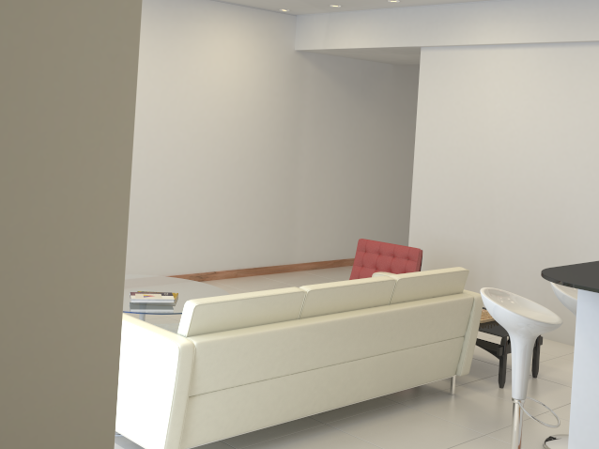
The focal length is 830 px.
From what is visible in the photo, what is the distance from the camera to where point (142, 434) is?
14.5 feet

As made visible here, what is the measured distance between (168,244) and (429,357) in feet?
14.1

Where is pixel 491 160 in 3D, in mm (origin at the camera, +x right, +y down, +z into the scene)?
(1906, -636, 8187)

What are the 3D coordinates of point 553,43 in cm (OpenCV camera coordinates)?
(239, -169, 761)

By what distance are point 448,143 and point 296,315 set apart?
4.28 metres

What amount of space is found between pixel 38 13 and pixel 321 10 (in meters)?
7.95

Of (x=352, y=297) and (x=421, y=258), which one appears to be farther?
(x=421, y=258)

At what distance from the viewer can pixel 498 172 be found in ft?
26.7

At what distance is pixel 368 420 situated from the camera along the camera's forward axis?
17.9ft

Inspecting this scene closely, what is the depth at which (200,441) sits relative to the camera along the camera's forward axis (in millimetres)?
4492

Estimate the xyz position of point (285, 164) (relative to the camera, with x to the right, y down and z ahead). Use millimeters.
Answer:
(-167, -737, 10261)

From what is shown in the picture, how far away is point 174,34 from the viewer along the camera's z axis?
29.2 ft

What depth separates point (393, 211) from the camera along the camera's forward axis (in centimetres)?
1176

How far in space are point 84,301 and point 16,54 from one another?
61 centimetres

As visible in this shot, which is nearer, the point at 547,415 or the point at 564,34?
the point at 547,415

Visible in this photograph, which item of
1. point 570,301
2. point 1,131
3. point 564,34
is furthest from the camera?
point 564,34

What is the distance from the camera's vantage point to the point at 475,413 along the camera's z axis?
18.7 feet

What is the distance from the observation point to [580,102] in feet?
24.4

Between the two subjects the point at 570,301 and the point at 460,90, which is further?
the point at 460,90

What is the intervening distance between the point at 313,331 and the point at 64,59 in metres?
3.11

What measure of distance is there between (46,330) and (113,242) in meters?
0.25

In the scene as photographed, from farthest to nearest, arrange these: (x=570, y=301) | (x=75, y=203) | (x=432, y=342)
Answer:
(x=432, y=342), (x=570, y=301), (x=75, y=203)

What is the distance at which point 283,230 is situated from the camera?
34.0 feet
